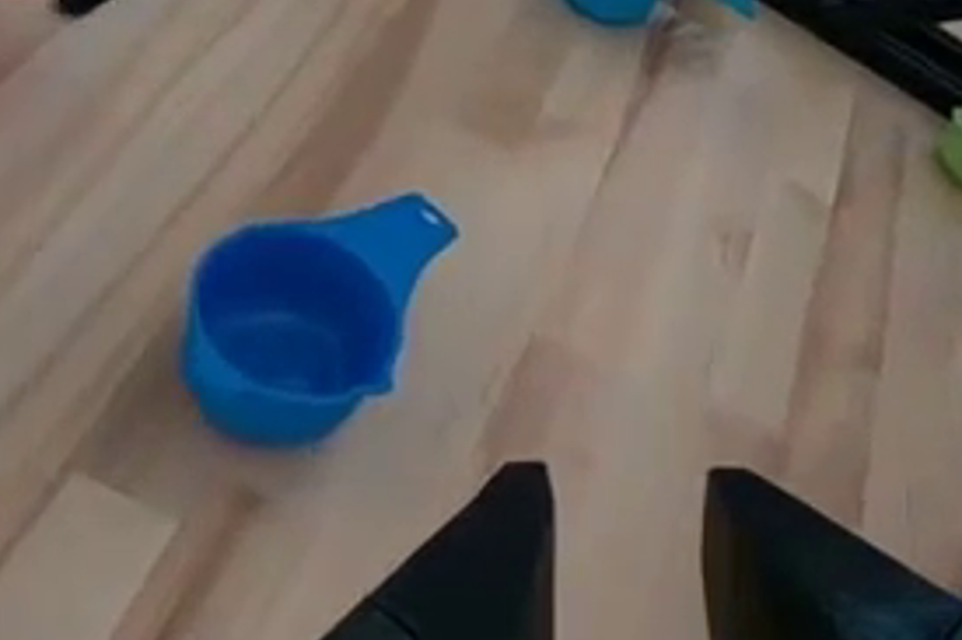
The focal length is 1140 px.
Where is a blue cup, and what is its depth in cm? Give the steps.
Position in the image: (306, 285)
Edges: (304, 222), (342, 422)
Apparent span = sqrt((342 - 304)**2 + (422 - 222)**2) = 204 px
True span ~ 8.3 cm
Depth = focal length * true span / apparent span = 1140 * 8.3 / 204 = 46.4 cm
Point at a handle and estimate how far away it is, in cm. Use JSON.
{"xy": [400, 232], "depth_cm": 47.5}
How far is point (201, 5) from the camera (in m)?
0.560
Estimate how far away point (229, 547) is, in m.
0.415
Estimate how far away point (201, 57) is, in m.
0.540
